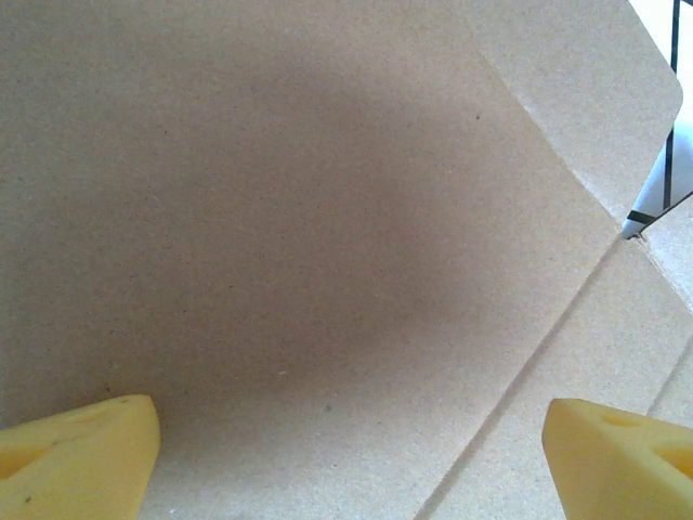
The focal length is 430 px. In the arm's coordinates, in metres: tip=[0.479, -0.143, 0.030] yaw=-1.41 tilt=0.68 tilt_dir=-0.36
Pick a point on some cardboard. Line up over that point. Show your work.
Cardboard: pixel (309, 222)
Where the gripper would land: (322, 401)
Gap right in the image ~ -0.005 m
Gap up in the image ~ 0.046 m
Image right, in the arm's axes = (cos(yaw), sin(yaw)) = (cos(-1.41), sin(-1.41)) = (0.160, -0.987)
Image up, in the arm's axes = (-sin(yaw), cos(yaw)) = (0.987, 0.160)
Move = gap right * image right + gap up * image up = -0.005 * (0.160, -0.987) + 0.046 * (0.987, 0.160) = (0.045, 0.012) m
Goal = tip + move = (0.479, -0.143) + (0.045, 0.012) = (0.524, -0.131) m
Distance to move = sqrt(0.045**2 + 0.012**2) = 0.047 m
Already lined up (within 0.02 m)? 0.047 >= 0.02, so no
